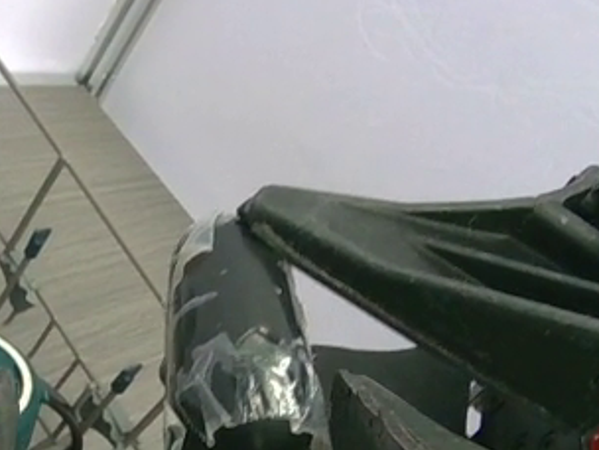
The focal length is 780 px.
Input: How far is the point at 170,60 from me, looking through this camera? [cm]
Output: Approx. 83.0 cm.
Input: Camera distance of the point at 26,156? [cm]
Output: Approx. 67.9 cm.
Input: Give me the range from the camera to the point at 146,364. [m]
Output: Approx. 0.588 m.
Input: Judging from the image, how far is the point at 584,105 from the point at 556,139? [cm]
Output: Approx. 3.1 cm.
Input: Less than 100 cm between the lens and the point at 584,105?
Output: Yep.
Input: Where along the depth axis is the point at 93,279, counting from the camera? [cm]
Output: Approx. 62.0 cm.
